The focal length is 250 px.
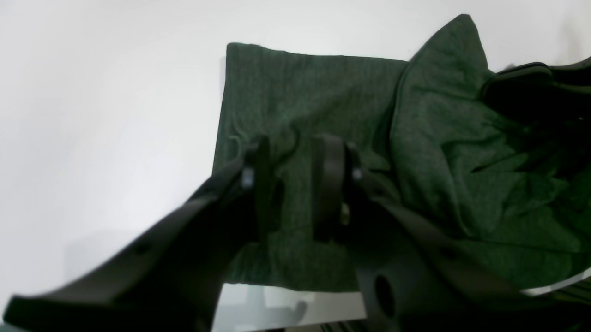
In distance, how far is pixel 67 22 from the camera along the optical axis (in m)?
0.140

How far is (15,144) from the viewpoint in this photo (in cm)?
13.7

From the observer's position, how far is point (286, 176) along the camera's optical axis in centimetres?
16.2

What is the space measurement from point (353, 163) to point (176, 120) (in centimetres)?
11.6

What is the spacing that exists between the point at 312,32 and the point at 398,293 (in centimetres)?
16.2

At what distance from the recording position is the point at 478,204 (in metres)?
0.187

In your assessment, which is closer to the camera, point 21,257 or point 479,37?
point 21,257

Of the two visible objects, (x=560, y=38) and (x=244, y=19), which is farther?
(x=560, y=38)

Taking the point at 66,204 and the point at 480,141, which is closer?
the point at 66,204

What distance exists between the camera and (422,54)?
7.18 inches

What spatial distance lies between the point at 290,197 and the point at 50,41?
16.4 centimetres

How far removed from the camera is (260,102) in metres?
0.156

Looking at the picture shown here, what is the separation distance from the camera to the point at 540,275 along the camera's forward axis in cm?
19.7

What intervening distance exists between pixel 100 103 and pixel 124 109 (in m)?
0.013

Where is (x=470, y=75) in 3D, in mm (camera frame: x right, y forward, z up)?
(131, 191, 71)

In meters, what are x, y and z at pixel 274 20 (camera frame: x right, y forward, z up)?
(-0.017, 0.163, 0.097)

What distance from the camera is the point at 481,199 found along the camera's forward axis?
0.620ft

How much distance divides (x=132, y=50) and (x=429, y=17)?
206mm

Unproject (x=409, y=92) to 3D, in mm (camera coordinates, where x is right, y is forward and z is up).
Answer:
(78, 180, 55)

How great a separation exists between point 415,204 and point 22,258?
0.244m

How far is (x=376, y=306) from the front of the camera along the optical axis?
80 millimetres
